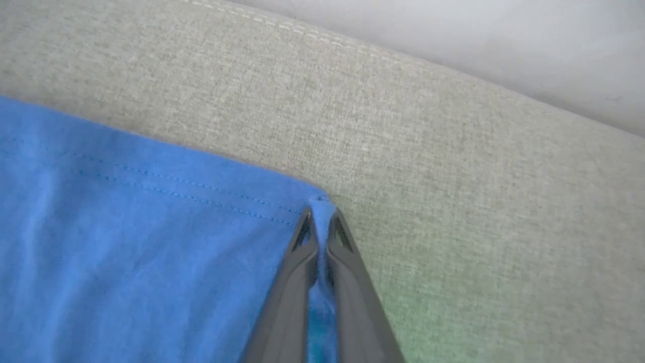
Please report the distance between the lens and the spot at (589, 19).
Roughly 145 mm
